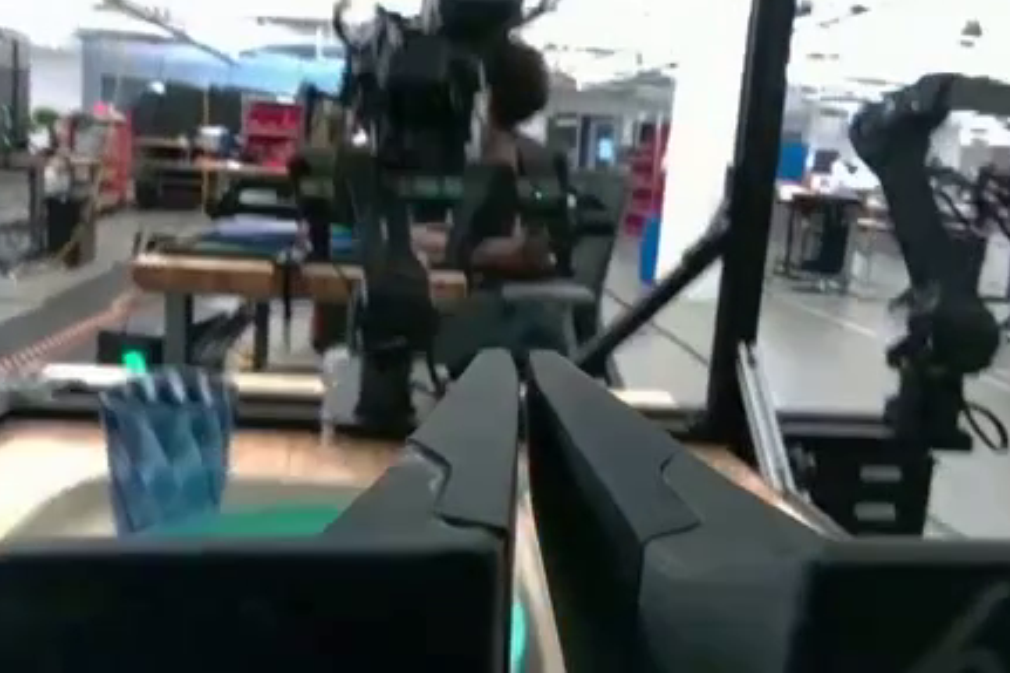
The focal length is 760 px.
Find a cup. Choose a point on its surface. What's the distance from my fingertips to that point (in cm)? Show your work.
Where the fingertips would meet: at (539, 389), depth ≈ 11.0 cm
Cup: at (167, 444), depth ≈ 48.6 cm
Forward = object depth − fingertip depth = 48.6 − 11.0 = 37.6 cm
Right of the fingertips ≈ -20.4 cm
Down from the fingertips ≈ 10.1 cm
Total distance = √(forward² + right² + down²) = √(37.6² + (-20.4)² + 10.1²) = 44.0 cm
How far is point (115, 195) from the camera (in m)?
5.44
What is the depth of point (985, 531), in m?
2.53
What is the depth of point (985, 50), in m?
4.83
